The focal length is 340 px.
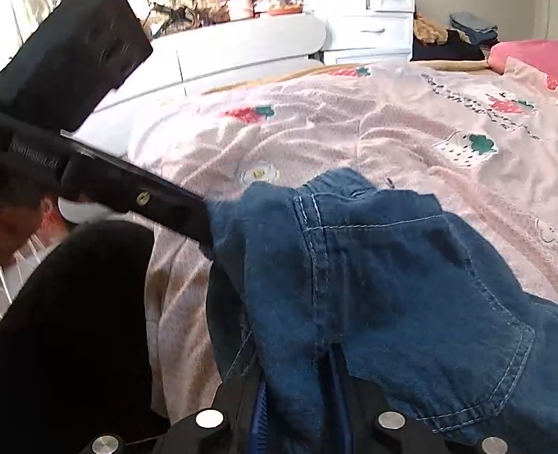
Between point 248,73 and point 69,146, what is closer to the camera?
point 69,146

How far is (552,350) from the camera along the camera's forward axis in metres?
0.113

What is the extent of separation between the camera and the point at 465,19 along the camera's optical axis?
1758 mm

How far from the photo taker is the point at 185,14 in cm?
114.0

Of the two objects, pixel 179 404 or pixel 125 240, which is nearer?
pixel 179 404

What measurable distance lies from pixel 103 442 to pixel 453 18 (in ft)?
8.518

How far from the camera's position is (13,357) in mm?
183

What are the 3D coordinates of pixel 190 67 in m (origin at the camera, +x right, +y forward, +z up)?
(-0.321, 1.119, 0.582)

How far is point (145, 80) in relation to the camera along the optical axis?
1.067 m

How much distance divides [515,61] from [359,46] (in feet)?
2.832

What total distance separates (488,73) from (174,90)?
3.310 feet

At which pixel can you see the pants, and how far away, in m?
[415,293], 0.118 m

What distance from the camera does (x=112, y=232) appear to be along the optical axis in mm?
276

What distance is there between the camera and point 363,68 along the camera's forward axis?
0.546m

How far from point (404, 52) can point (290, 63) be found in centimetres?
62.9

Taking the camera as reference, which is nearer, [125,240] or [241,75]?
[125,240]

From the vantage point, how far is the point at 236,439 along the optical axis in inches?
2.71

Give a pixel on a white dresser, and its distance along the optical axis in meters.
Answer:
(359, 19), 1.307 meters

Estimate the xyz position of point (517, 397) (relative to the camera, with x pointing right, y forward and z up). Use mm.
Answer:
(88, 91, -60)
